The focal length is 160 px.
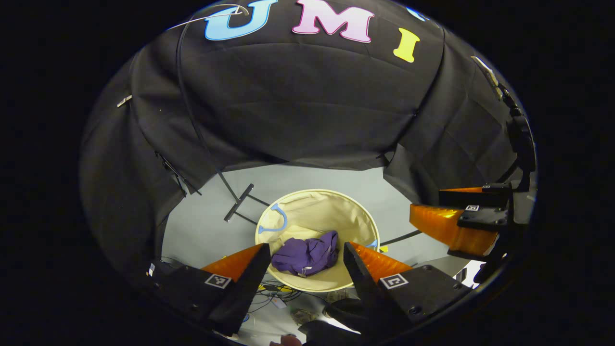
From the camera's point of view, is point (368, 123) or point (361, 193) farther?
point (361, 193)

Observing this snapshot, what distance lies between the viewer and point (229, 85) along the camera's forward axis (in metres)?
0.51

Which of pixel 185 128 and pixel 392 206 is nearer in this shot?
pixel 185 128

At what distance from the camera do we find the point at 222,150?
84.1 centimetres

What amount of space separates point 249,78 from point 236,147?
485 mm

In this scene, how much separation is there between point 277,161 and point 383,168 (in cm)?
89.3

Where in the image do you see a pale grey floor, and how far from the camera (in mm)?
(206,230), 835 mm

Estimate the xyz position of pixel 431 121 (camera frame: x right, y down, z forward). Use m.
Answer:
(0.811, -0.391, 0.707)

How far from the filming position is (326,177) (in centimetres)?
113.5

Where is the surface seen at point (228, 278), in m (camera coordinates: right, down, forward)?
(-0.054, 0.082, 0.070)

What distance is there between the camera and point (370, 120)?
2.633 ft

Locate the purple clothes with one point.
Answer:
[306,254]

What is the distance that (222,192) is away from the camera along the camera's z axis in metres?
1.03

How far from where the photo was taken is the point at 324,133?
33.35 inches

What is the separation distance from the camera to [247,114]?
660mm

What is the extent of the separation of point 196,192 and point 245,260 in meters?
1.25

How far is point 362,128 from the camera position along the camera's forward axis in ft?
2.80

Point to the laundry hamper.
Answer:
[357, 215]

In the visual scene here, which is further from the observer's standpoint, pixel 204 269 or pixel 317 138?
pixel 317 138

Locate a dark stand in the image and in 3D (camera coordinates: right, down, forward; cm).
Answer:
(238, 202), at (-47.6, 23.0, 97.3)

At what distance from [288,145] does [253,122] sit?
0.26 metres
